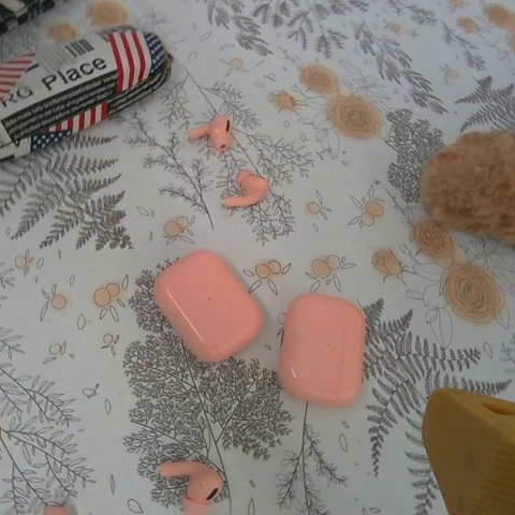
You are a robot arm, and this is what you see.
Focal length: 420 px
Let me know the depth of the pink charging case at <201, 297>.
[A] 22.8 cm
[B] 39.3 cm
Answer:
[A] 22.8 cm
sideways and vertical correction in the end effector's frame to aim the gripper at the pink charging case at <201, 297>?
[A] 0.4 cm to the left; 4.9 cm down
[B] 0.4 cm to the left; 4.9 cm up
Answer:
[A] 0.4 cm to the left; 4.9 cm down
